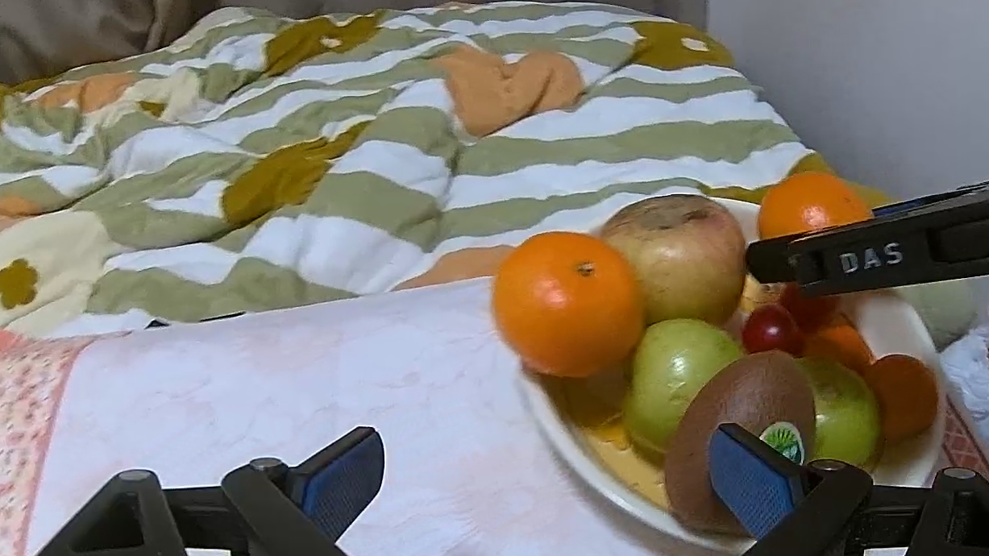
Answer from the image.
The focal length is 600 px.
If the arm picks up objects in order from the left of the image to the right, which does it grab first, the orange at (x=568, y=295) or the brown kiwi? the orange
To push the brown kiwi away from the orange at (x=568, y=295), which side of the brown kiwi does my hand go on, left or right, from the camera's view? left
